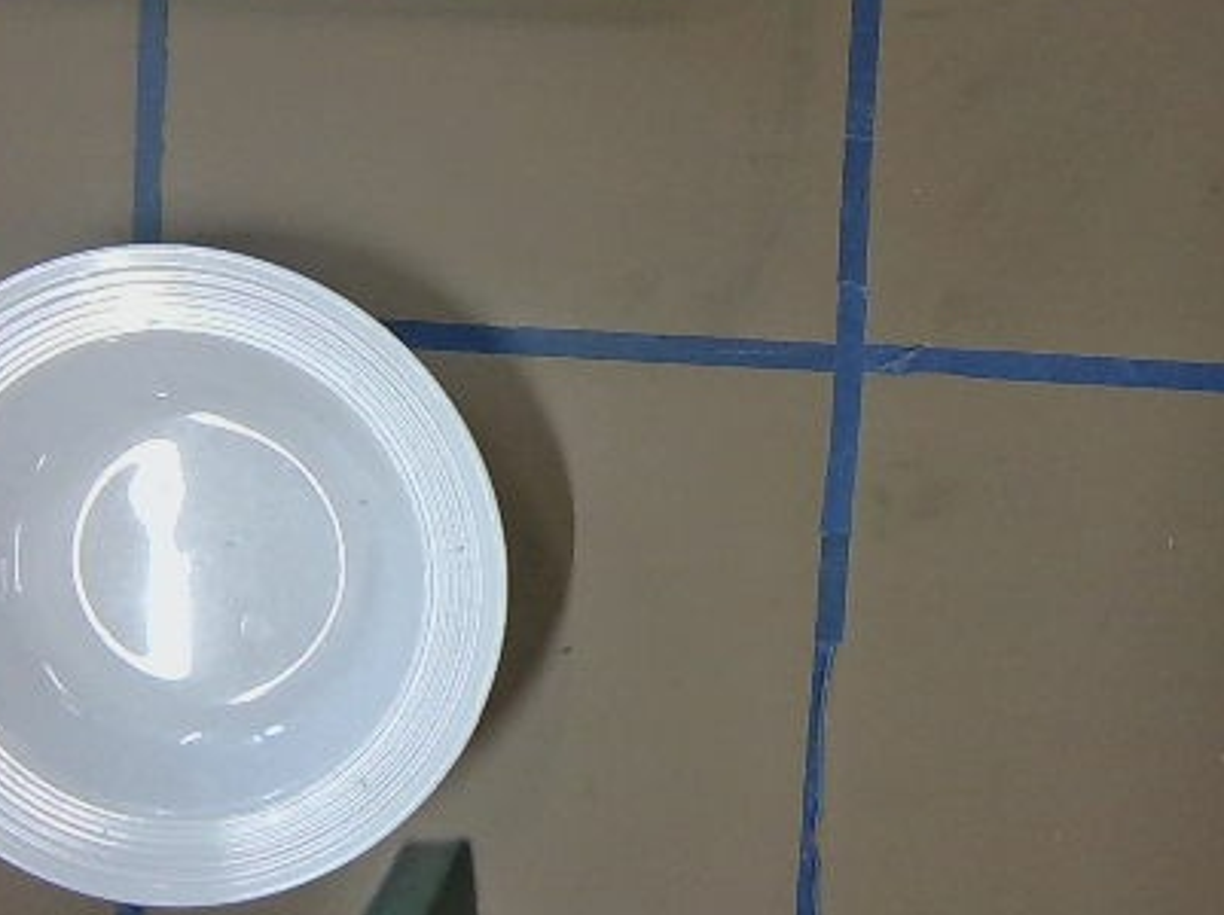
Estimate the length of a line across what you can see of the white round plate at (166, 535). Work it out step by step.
Real size ≈ 22.2 cm
Opposite edges: (169, 248), (169, 904)
Size in the image = 904 − 248 = 656 px
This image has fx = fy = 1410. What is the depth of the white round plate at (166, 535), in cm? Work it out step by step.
Distance from the camera = focal length × real size ÷ size in the image = 1410 × 22.2 ÷ 656 = 47.7 cm
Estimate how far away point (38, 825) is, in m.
0.476
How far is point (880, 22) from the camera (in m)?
0.487
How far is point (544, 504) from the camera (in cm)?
49.9
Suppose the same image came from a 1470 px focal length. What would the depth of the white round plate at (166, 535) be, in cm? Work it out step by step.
Distance from the camera = focal length × real size ÷ size in the image = 1470 × 22.2 ÷ 656 = 49.7 cm
